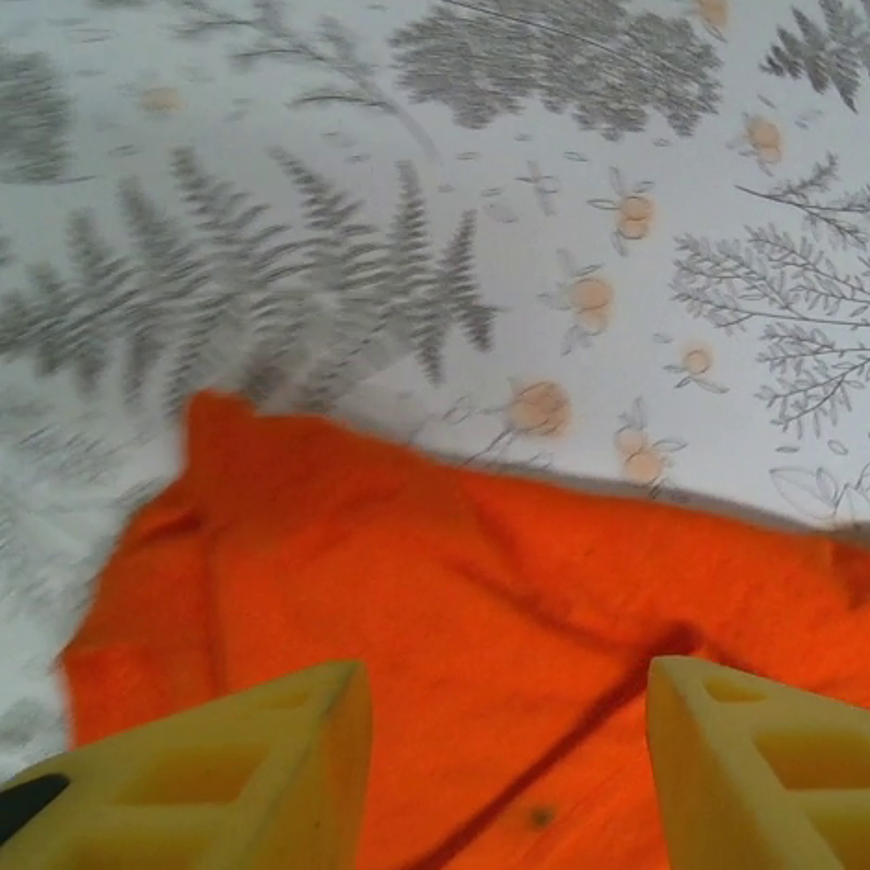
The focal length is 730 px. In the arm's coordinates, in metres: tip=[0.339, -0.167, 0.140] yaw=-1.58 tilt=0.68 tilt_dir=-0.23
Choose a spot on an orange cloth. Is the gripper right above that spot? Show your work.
Orange cloth: pixel (509, 605)
Spot straight below the gripper: (439, 629)
Offset right in the picture ≈ 0.020 m
Offset up in the picture ≈ 0.006 m
Picture right, in the arm's axes = (cos(yaw), sin(yaw)) = (cos(-1.58), sin(-1.58)) = (-0.009, -1.000)
Picture up, in the arm's axes = (-sin(yaw), cos(yaw)) = (1.000, -0.009)
Move = offset right * picture right + offset up * picture up = 0.020 * (-0.009, -1.000) + 0.006 * (1.000, -0.009) = (0.006, -0.020) m
Target = tip + move = (0.339, -0.167) + (0.006, -0.020) = (0.345, -0.187) m
Distance to move = sqrt(0.006^2 + (-0.020)^2) = 0.021 m
Lined up (within 0.02 m)? 0.021 >= 0.02, so no
